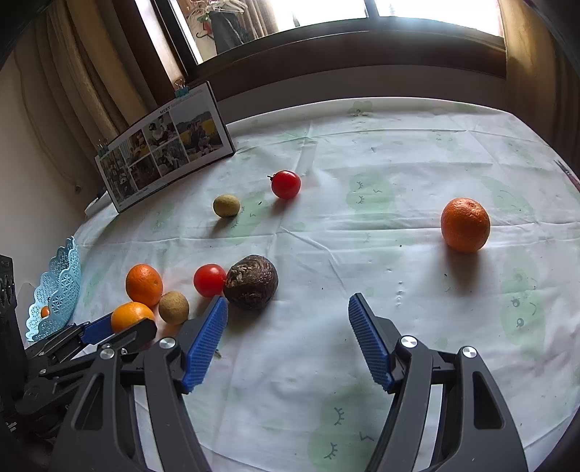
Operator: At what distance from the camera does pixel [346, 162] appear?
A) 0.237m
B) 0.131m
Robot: A
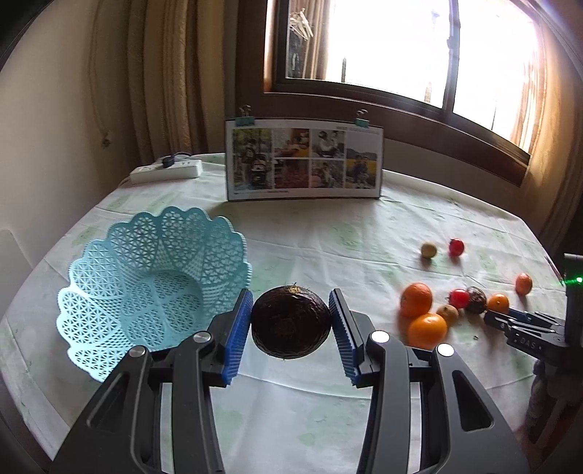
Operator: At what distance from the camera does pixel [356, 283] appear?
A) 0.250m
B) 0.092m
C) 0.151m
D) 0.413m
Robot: A
